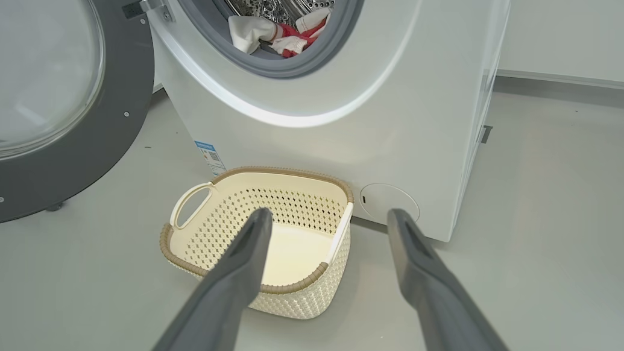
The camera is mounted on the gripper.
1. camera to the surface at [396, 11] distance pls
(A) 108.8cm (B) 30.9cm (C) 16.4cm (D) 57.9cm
B
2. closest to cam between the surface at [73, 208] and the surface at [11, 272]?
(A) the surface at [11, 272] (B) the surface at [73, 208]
A
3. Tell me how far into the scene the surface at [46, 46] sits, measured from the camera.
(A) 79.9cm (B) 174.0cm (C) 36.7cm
C
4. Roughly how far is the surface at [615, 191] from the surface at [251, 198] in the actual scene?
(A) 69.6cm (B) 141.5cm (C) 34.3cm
A
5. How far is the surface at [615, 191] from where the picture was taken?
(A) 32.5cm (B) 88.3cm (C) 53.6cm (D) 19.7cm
C
